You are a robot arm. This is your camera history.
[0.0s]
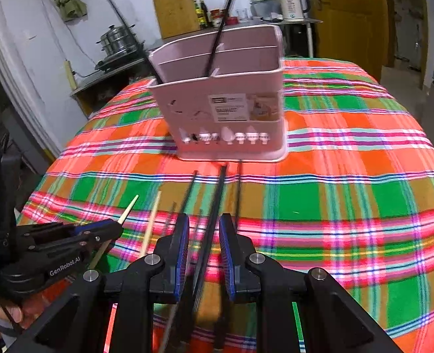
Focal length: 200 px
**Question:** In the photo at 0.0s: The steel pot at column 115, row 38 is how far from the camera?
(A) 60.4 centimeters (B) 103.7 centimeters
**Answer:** B

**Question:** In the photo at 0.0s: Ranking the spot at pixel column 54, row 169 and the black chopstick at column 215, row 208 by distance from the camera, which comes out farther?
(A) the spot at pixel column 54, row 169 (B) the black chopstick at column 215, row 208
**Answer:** A

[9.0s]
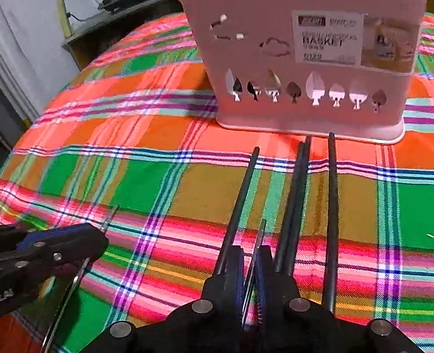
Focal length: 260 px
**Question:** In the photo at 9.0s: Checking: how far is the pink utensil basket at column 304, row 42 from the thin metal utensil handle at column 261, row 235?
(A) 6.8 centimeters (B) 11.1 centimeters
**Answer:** B

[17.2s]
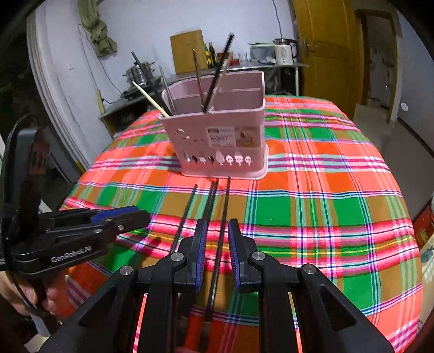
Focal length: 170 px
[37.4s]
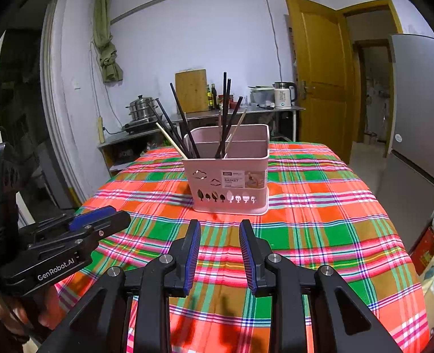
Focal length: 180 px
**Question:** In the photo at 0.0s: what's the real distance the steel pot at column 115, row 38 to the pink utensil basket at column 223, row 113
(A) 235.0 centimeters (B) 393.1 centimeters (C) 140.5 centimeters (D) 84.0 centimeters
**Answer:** C

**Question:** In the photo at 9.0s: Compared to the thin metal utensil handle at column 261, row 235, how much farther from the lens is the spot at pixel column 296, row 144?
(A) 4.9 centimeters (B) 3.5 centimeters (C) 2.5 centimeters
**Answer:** B

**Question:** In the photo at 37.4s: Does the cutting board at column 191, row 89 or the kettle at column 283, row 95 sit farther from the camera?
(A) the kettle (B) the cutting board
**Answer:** B

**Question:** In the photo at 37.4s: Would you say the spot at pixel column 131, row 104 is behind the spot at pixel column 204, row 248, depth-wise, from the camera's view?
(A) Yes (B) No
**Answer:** A

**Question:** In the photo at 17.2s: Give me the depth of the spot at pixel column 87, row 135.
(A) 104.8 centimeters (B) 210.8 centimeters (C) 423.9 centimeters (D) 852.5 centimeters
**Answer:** A

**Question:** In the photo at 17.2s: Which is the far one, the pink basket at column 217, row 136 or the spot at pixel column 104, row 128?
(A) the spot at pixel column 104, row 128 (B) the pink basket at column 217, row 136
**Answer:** A

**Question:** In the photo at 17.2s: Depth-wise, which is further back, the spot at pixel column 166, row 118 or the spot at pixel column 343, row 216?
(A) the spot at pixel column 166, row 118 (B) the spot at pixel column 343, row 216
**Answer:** A

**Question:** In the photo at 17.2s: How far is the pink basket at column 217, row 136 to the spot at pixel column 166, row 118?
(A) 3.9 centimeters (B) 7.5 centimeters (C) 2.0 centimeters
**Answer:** B

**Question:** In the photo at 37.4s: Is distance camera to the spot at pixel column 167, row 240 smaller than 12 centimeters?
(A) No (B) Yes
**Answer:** A

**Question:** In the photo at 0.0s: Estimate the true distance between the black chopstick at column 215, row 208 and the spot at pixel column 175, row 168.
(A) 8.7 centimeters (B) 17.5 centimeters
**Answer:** A

